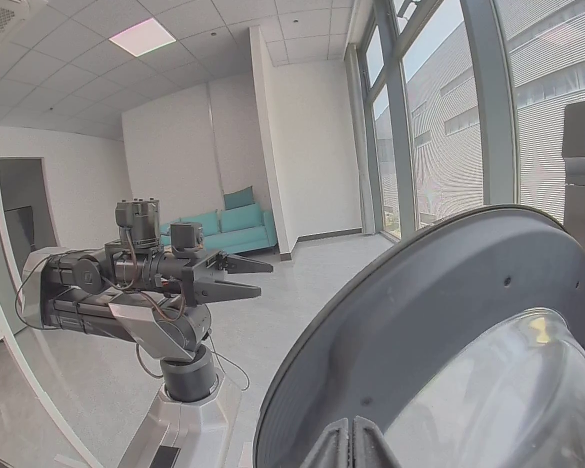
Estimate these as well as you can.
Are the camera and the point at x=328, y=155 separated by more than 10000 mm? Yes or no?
No.

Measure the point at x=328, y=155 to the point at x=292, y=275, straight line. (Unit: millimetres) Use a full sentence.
The distance from the point at x=328, y=155 to the point at x=292, y=275 is 2281 mm.

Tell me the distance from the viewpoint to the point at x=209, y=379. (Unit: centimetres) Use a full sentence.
Seen from the camera, the point at x=209, y=379 lies at a depth of 37.1 cm.

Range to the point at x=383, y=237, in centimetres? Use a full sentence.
From where the picture was taken, the point at x=383, y=237 is about 371.9 cm away.

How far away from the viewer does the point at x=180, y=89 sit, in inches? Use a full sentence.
Seen from the camera, the point at x=180, y=89 lies at a depth of 168.9 in.

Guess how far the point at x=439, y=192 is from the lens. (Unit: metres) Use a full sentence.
The z-distance from the camera to the point at x=439, y=192 is 1.832 m.

